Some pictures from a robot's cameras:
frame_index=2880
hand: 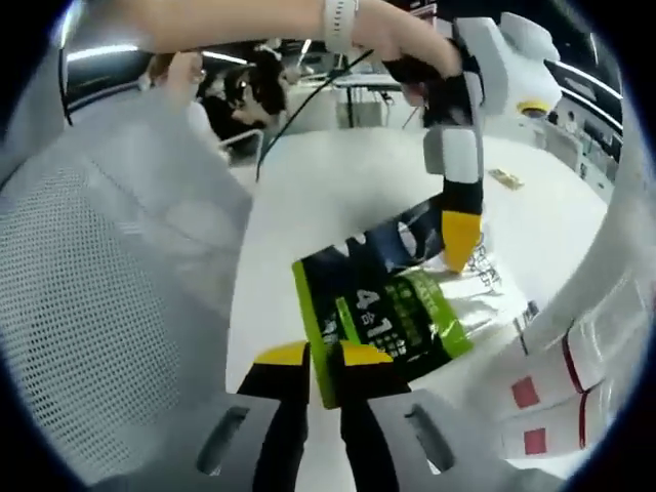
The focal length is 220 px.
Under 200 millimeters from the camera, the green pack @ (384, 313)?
Yes

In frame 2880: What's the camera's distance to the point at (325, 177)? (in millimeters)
About 282 millimeters.

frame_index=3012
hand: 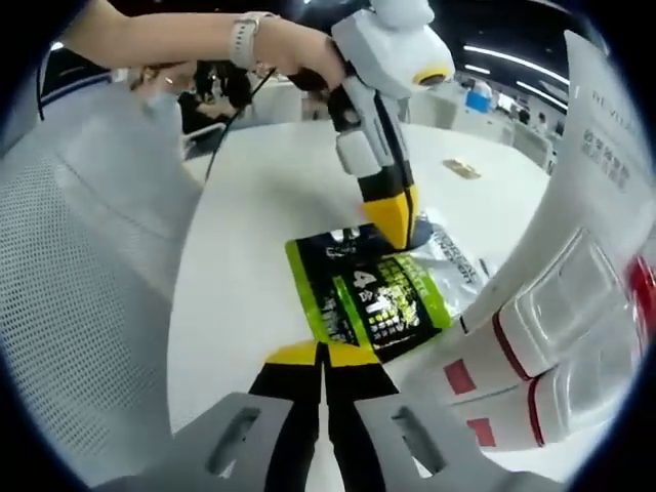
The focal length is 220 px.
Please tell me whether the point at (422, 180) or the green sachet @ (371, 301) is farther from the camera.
I think the point at (422, 180).

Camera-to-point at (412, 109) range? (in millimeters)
It's about 2749 millimeters away.

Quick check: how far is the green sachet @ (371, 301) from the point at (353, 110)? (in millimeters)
About 126 millimeters apart.

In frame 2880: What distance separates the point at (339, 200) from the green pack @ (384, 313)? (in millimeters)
Around 147 millimeters.

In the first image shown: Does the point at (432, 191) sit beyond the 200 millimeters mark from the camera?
Yes

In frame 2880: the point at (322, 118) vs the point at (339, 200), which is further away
Farther: the point at (322, 118)

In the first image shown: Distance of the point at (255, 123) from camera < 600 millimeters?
No

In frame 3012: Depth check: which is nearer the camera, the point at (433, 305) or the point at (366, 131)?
The point at (366, 131).

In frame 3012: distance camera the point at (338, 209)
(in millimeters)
The camera is 216 millimeters from the point at (338, 209).

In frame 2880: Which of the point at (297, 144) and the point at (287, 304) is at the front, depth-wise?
That would be the point at (287, 304).

